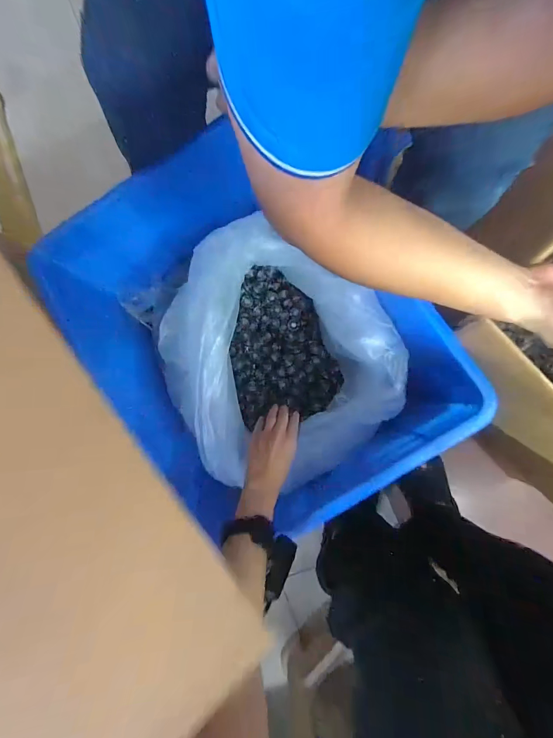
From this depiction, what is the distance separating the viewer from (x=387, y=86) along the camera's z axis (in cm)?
22.3

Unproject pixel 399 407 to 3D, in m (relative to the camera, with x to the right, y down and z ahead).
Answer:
(0.203, 0.064, 0.573)

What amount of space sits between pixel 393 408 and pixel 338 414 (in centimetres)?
10.7

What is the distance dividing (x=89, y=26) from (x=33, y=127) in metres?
0.903

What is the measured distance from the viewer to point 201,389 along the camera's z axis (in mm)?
567

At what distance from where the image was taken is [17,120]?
1.075 m

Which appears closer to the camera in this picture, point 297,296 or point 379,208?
point 379,208

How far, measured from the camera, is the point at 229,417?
0.573 m

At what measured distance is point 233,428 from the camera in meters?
0.578

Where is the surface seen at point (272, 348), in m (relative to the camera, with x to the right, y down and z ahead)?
(-0.010, -0.047, 0.783)

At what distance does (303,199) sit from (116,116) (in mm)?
398

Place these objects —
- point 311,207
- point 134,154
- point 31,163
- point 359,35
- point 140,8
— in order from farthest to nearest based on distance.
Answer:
point 31,163, point 134,154, point 140,8, point 311,207, point 359,35

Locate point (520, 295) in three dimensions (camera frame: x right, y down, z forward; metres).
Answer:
(0.238, -0.071, 0.338)

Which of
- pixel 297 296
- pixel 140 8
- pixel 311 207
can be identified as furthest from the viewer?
pixel 297 296

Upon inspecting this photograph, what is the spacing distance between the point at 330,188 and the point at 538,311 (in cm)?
23.4

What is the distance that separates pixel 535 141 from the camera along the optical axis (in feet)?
1.230

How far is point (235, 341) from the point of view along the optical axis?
0.778 metres

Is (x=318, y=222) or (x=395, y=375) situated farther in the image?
(x=395, y=375)

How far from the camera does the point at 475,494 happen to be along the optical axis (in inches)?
36.56

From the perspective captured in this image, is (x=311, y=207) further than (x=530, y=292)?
No

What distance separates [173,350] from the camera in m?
0.651

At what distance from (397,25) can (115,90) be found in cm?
45.3

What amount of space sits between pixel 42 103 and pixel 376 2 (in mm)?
1400
